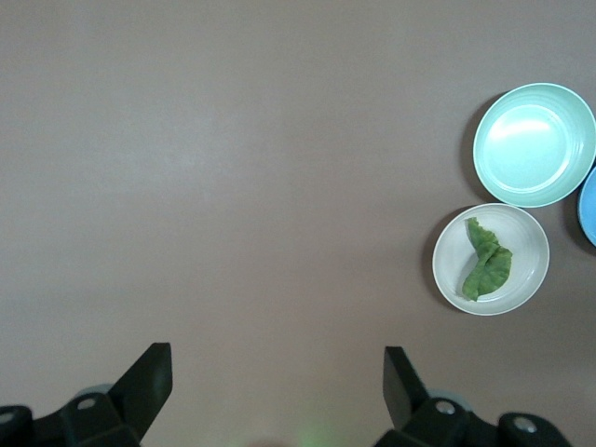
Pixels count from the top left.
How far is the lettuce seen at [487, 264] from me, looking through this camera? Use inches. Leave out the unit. 24.4
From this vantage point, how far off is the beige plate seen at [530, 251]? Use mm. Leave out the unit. 625
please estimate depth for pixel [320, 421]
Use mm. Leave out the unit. 694
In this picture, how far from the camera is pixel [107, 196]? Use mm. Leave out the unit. 633
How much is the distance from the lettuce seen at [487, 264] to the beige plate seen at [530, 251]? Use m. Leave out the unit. 0.082
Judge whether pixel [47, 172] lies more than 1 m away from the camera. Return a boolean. False
